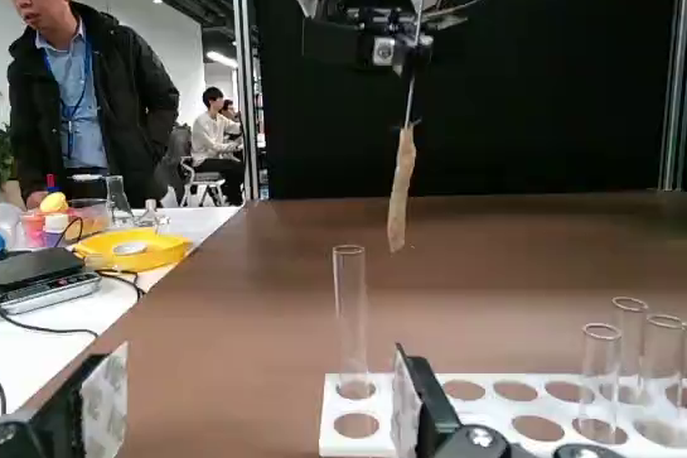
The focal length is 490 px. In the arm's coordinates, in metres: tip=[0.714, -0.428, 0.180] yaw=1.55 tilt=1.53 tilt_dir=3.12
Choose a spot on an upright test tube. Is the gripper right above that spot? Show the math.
Upright test tube: pixel (352, 303)
Going straight down, the gripper lands: below the picture
Gap right in the picture ≈ 0.043 m
Gap up in the picture ≈ 0.129 m
Picture right, in the arm's axes = (cos(yaw), sin(yaw)) = (cos(1.55), sin(1.55)) = (0.021, 1.000)
Picture up, in the arm's axes = (-sin(yaw), cos(yaw)) = (-1.000, 0.021)
Move = gap right × picture right + gap up × picture up = 0.043 × (0.021, 1.000) + 0.129 × (-1.000, 0.021) = (-0.128, 0.046) m
Target = tip + move = (0.714, -0.428) + (-0.128, 0.046) = (0.586, -0.382) m
Length of the move = √((-0.128)² + 0.046²) = 0.136 m
Lined up (within 0.02 m)? 0.136 ≥ 0.02, so no
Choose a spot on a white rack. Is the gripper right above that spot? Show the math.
White rack: pixel (478, 414)
Going straight down, the gripper lands: below the picture
Gap right in the picture ≈ 0.102 m
Gap up in the picture ≈ 0.088 m
Picture right, in the arm's axes = (cos(yaw), sin(yaw)) = (cos(1.55), sin(1.55)) = (0.021, 1.000)
Picture up, in the arm's axes = (-sin(yaw), cos(yaw)) = (-1.000, 0.021)
Move = gap right × picture right + gap up × picture up = 0.102 × (0.021, 1.000) + 0.088 × (-1.000, 0.021) = (-0.086, 0.104) m
Target = tip + move = (0.714, -0.428) + (-0.086, 0.104) = (0.628, -0.324) m
Length of the move = √((-0.086)² + 0.104²) = 0.135 m
Lined up (within 0.02 m)? 0.135 ≥ 0.02, so no
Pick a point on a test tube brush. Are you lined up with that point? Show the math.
Test tube brush: pixel (401, 184)
Going straight down, the gripper lands: below the picture
Gap right in the picture ≈ 0.117 m
Gap up in the picture ≈ 0.336 m
Picture right, in the arm's axes = (cos(yaw), sin(yaw)) = (cos(1.55), sin(1.55)) = (0.021, 1.000)
Picture up, in the arm's axes = (-sin(yaw), cos(yaw)) = (-1.000, 0.021)
Move = gap right × picture right + gap up × picture up = 0.117 × (0.021, 1.000) + 0.336 × (-1.000, 0.021) = (-0.334, 0.124) m
Target = tip + move = (0.714, -0.428) + (-0.334, 0.124) = (0.380, -0.304) m
Length of the move = √((-0.334)² + 0.124²) = 0.356 m
Lined up (within 0.02 m)? 0.356 ≥ 0.02, so no
